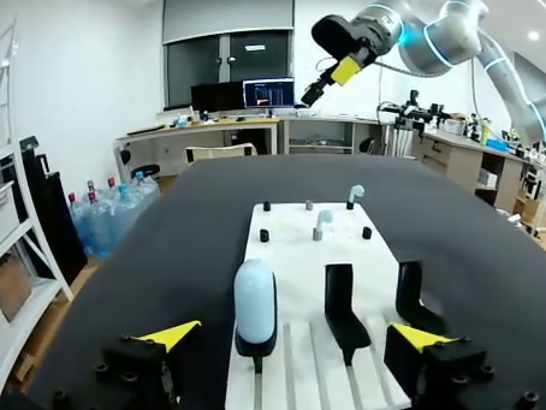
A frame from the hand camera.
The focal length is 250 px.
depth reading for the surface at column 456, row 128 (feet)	7
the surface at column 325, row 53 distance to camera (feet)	8
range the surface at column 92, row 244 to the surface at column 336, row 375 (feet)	6
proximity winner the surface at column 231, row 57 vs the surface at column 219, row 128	surface at column 219, row 128
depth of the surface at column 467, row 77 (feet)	7
